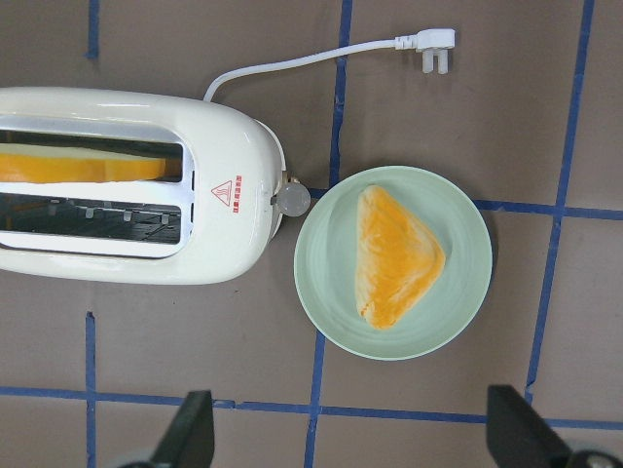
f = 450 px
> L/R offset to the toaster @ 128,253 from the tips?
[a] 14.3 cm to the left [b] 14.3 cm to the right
a
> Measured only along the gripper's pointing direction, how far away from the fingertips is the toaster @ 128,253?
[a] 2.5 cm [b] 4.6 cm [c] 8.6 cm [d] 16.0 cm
d
